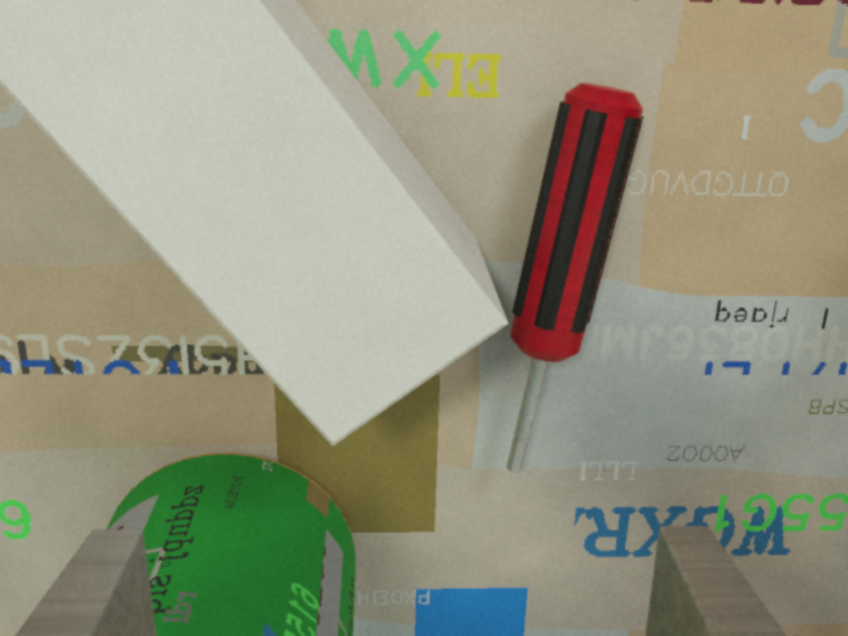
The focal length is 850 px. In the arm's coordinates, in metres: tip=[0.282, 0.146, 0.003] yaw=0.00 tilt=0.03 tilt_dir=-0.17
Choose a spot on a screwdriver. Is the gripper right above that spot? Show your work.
Screwdriver: pixel (571, 233)
Where the gripper would land: (395, 401)
Offset right in the image ≈ 0.044 m
Offset up in the image ≈ 0.023 m
Image right, in the arm's axes = (cos(yaw), sin(yaw)) = (cos(0.00), sin(0.00)) = (1.000, 0.000)
Image up, in the arm's axes = (-sin(yaw), cos(yaw)) = (0.000, 1.000)
Move = offset right * image right + offset up * image up = 0.044 * (1.000, 0.000) + 0.023 * (0.000, 1.000) = (0.044, 0.023) m
New position = tip + move = (0.282, 0.146) + (0.044, 0.023) = (0.326, 0.169) m
Length of the move = sqrt(0.044^2 + 0.023^2) = 0.050 m
Lined up (within 0.02 m)? 0.050 >= 0.02, so no
